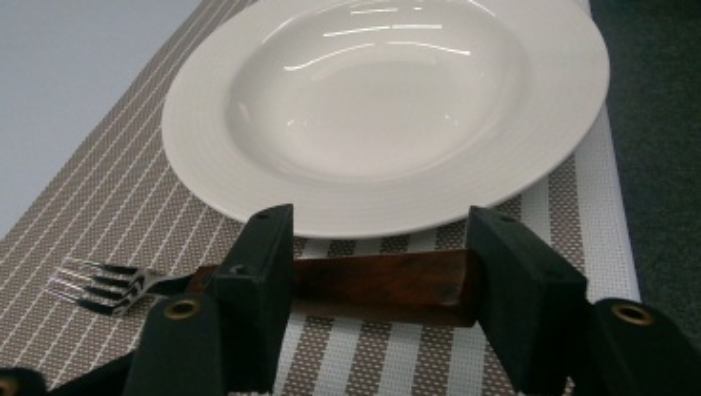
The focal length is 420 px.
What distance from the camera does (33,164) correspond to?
260 millimetres

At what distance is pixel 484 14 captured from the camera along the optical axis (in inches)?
9.13

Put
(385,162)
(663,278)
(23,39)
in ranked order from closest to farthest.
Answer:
(385,162) → (23,39) → (663,278)

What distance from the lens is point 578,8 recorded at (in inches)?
8.19

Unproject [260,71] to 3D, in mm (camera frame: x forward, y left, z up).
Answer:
(245, 54, 75)

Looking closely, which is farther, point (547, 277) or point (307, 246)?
point (307, 246)

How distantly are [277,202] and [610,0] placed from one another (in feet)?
5.979

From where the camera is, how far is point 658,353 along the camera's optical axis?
0.190 ft

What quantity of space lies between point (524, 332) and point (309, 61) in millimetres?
222

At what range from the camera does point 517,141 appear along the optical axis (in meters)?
0.170

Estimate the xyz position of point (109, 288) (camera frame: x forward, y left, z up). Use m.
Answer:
(0.183, 0.110, -0.041)

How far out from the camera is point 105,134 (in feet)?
0.876

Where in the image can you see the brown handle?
(383, 286)

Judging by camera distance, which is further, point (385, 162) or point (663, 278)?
point (663, 278)

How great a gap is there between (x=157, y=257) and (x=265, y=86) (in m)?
0.115

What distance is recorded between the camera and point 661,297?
2.842ft

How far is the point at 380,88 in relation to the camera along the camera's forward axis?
0.787 ft

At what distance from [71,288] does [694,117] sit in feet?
4.779
